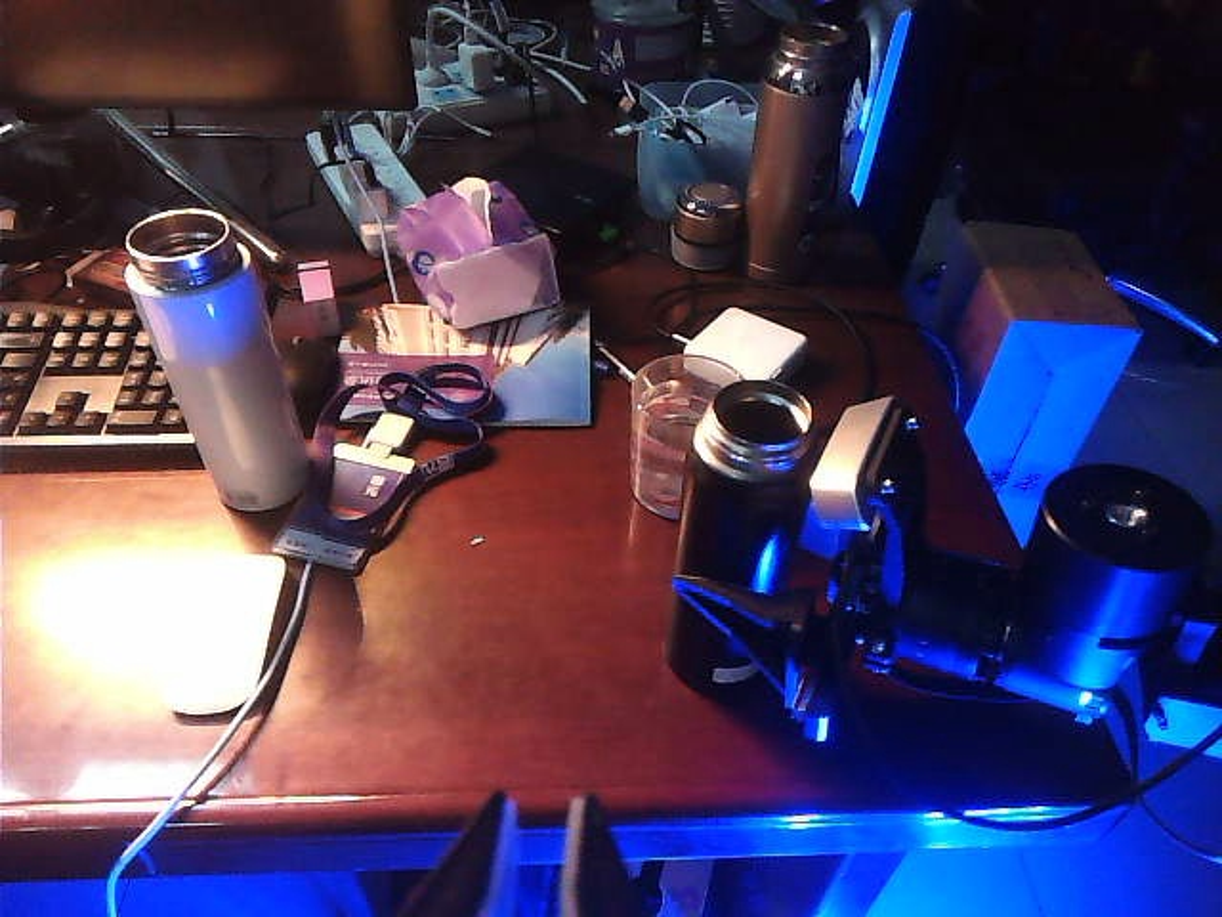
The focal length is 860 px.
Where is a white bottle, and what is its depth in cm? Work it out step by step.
Position in the image: (216, 363)
Edge pixels: (163, 212), (288, 503)
Size in the image = √((288 - 163)² + (503 - 212)²) = 317 px
Real size ≈ 20.6 cm
Distance from the camera = focal length · real size / size in the image = 860 · 20.6 / 317 = 55.9 cm
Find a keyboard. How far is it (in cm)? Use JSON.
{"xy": [48, 373], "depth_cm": 66.0}
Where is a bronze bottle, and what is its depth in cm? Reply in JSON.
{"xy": [795, 127], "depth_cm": 74.1}
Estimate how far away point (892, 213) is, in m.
1.163
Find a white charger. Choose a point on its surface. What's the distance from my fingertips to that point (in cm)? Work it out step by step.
Where the fingertips would meet: pixel (542, 808), depth ≈ 9.5 cm
White charger: pixel (743, 344), depth ≈ 72.1 cm
Forward = object depth - fingertip depth = 72.1 - 9.5 = 62.6 cm
Right of the fingertips ≈ 10.6 cm
Down from the fingertips ≈ -13.4 cm
Straight-line distance = √(forward² + right² + down²) = √(62.6² + 10.6² + (-13.4)²) = 64.9 cm
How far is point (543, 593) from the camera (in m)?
0.567
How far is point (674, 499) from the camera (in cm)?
60.1
